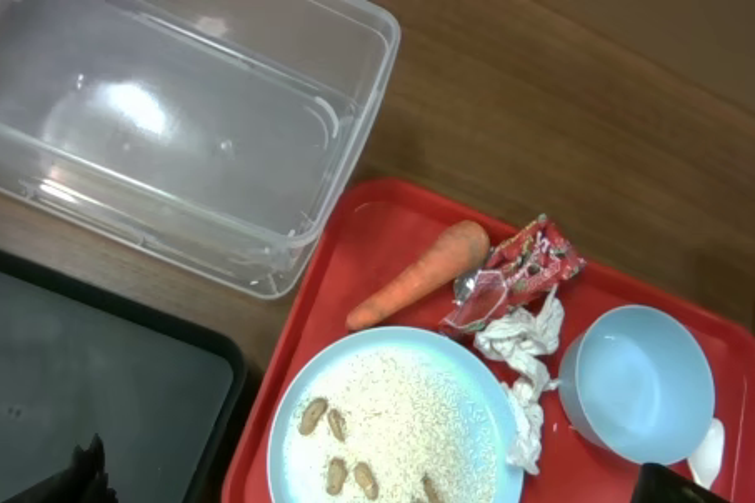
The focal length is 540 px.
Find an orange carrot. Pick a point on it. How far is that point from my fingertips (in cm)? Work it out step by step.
Where the fingertips would meet: pixel (367, 492), depth ≈ 9.5 cm
Orange carrot: pixel (455, 255), depth ≈ 41.2 cm
Forward = object depth − fingertip depth = 41.2 − 9.5 = 31.7 cm
Right of the fingertips ≈ 6.4 cm
Down from the fingertips ≈ -6.8 cm
Distance = √(forward² + right² + down²) = √(31.7² + 6.4² + (-6.8)²) = 33.0 cm
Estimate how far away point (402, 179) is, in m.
0.457
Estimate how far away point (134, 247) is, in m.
0.396
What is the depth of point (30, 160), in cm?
34.8
